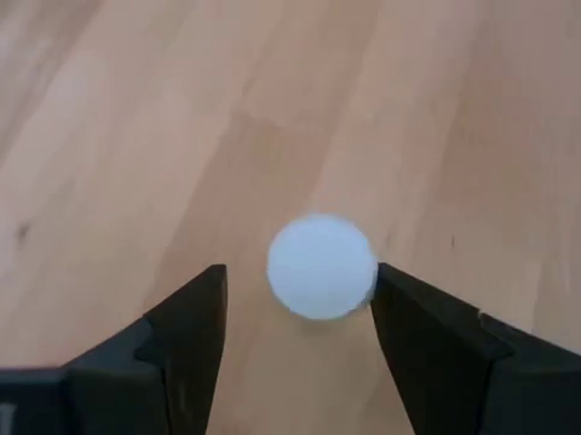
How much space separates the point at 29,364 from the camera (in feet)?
0.47

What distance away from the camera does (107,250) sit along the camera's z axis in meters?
0.16

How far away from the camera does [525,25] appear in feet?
0.62

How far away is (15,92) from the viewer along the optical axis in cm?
18.3

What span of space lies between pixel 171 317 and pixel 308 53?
6.00 inches

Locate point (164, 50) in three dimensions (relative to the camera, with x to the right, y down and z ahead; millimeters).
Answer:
(-62, -82, 189)

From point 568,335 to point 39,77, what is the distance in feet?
0.83

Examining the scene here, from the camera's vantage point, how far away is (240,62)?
18.6 cm

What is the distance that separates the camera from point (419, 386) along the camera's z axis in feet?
0.27

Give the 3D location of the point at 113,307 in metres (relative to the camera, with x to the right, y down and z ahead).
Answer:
(-0.070, 0.035, 0.150)

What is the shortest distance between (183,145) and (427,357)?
13.3 cm

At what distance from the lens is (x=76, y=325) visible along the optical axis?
0.483 ft

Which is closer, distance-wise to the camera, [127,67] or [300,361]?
[300,361]

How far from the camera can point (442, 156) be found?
16.9 centimetres

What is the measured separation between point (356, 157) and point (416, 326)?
9.9cm

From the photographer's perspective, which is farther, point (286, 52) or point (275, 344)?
point (286, 52)

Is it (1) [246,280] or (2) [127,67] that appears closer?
(1) [246,280]

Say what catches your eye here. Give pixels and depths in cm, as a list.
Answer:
- white cap (321, 266): 9.0 cm
